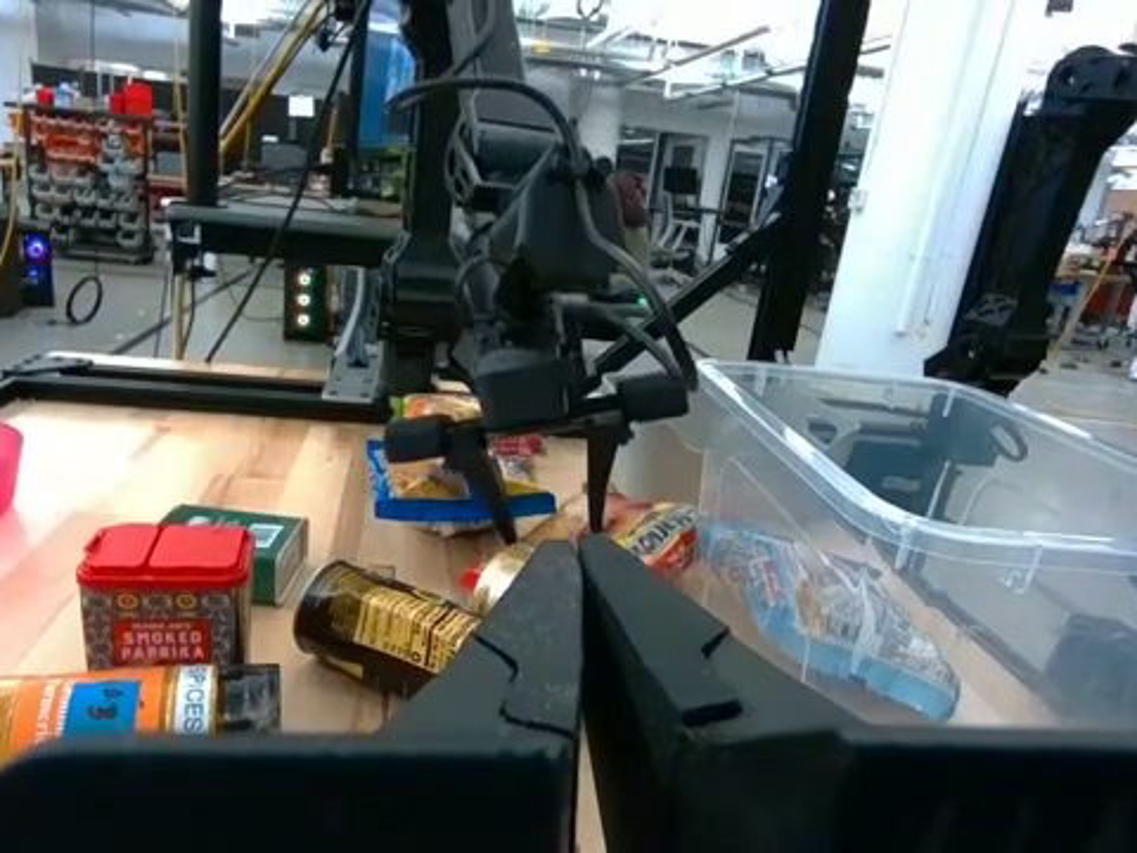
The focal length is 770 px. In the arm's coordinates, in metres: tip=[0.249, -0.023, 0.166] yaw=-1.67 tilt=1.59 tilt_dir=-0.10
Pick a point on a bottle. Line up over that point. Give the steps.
Bottle: at (22, 712)
Spot straight below the gripper: below the picture
Gap right in the picture ≈ -0.168 m
Gap up in the picture ≈ 0.130 m
Picture right, in the arm's axes = (cos(yaw), sin(yaw)) = (cos(-1.67), sin(-1.67)) = (-0.099, -0.995)
Picture up, in the arm's axes = (-sin(yaw), cos(yaw)) = (0.995, -0.099)
Move = gap right * picture right + gap up * picture up = -0.168 * (-0.099, -0.995) + 0.130 * (0.995, -0.099) = (0.146, 0.154) m
New position = tip + move = (0.249, -0.023) + (0.146, 0.154) = (0.395, 0.131) m
Length of the move = sqrt(0.146^2 + 0.154^2) = 0.212 m
Lined up before the move (within 0.02 m)? 0.212 >= 0.02, so no
